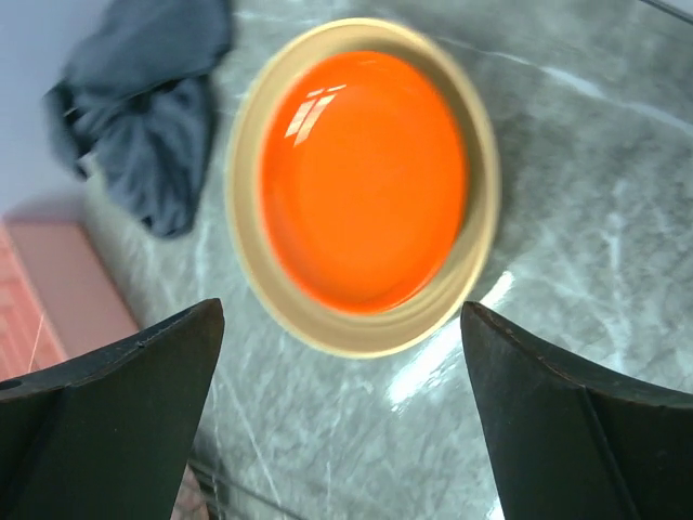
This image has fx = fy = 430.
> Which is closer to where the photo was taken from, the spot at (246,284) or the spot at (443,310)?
the spot at (443,310)
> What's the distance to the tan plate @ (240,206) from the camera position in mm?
~317 millimetres
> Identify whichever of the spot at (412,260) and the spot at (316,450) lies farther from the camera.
the spot at (316,450)
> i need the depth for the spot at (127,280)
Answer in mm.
~491 millimetres
